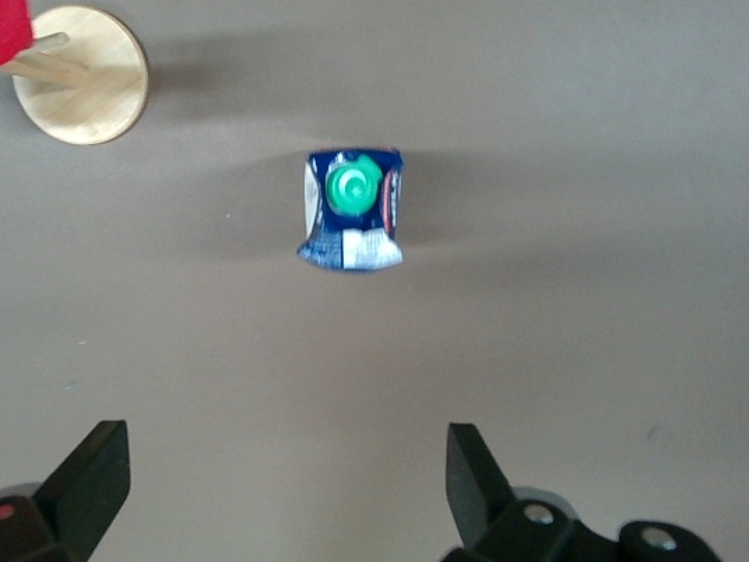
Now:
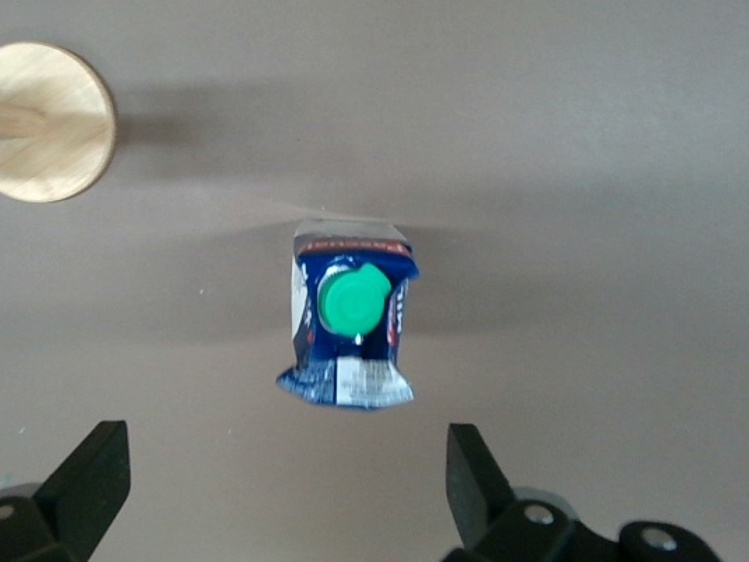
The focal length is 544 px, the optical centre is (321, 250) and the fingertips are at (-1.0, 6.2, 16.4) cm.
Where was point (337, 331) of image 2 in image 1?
[342, 212]
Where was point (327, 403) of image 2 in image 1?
[336, 268]
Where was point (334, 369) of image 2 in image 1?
[341, 242]
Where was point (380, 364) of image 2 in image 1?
[376, 235]
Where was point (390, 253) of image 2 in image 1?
[381, 151]
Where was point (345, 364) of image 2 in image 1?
[349, 237]
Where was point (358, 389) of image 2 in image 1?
[360, 256]
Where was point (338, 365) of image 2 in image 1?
[344, 238]
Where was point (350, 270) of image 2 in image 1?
[349, 163]
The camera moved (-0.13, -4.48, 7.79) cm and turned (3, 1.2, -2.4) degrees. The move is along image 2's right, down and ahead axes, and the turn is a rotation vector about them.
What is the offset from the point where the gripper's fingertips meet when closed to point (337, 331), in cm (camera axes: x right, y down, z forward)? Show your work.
In image 1: (342, 212)
Lens distortion: small
Corrected for the turn = (342, 212) rotated by (-3, -1.2, 2.4) degrees = (332, 241)
Disparity in y = 241 - 331 = -90 px
Pixels from centre = 241 - 250 = -9 px
Depth = (focal length * move down - pixels from centre * move ahead) / disparity = (544 * (-4.48) - (-9) * 7.79) / (-90) = (-2437.12 - (-70.11)) / (-90) = -2367.01 / (-90) = 26.3 cm
Right of the camera = (x - centre x) * depth / focal length = (337 - 321) * 26.3 / 544 = 0.8 cm
Down from the camera = (y - centre y) * depth / focal length = (331 - 250) * 26.3 / 544 = 3.9 cm
From the fingertips = (right, down, depth) - fingertips = (0.8, 3.9, 26.3) - (-1.0, 6.2, 16.4) = (1.8, -2.3, 9.9) cm
Between the fingers? no
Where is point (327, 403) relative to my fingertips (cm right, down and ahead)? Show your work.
In image 1: (336, 268)
Lens distortion: small
Corrected for the turn = (336, 268) rotated by (-3, -1.2, 2.4) degrees = (323, 297)
Disparity in y = 297 - 403 = -106 px
Pixels from centre = 297 - 250 = 47 px
Depth = (focal length * move down - pixels from centre * move ahead) / disparity = (544 * (-4.48) - 47 * 7.79) / (-106) = (-2437.12 - 366.13) / (-106) = -2803.25 / (-106) = 26.4 cm
Right of the camera = (x - centre x) * depth / focal length = (327 - 321) * 26.4 / 544 = 0.3 cm
Down from the camera = (y - centre y) * depth / focal length = (403 - 250) * 26.4 / 544 = 7.4 cm
From the fingertips = (right, down, depth) - fingertips = (0.3, 7.4, 26.4) - (-1.0, 6.2, 16.4) = (1.3, 1.2, 10.0) cm
Between the fingers? no
